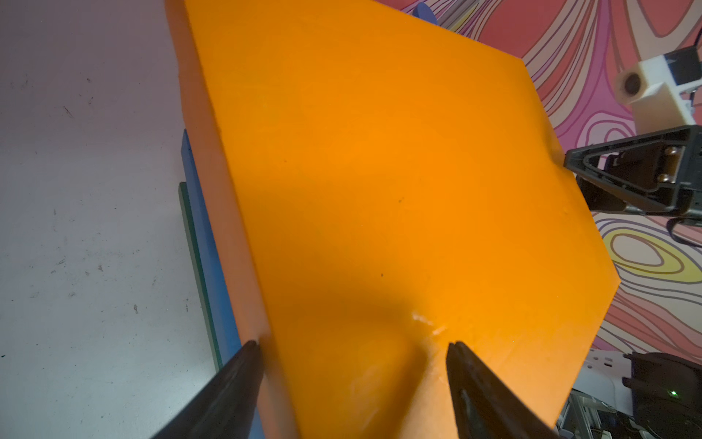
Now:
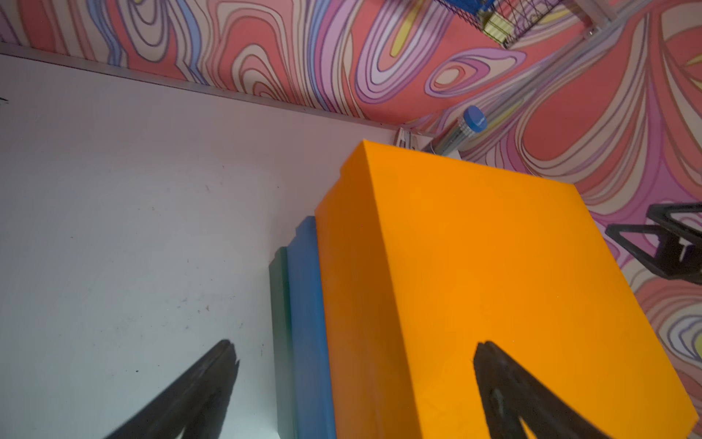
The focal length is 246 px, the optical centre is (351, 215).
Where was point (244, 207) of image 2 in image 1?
[135, 138]
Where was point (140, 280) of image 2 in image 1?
out of view
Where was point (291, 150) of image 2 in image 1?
hidden
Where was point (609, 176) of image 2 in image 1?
[554, 90]
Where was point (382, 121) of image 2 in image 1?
hidden
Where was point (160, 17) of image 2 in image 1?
out of view
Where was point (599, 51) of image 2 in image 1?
out of view
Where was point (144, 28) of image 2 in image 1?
out of view
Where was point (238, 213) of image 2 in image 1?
[126, 145]
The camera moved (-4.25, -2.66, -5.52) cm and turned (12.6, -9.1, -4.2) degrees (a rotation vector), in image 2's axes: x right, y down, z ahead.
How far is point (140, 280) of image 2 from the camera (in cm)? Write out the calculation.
In image 1: out of view, so can't triangulate
Estimated depth ≈ 36.7 cm
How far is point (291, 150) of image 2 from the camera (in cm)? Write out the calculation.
In image 1: hidden, so can't triangulate
Estimated depth ≈ 56.8 cm
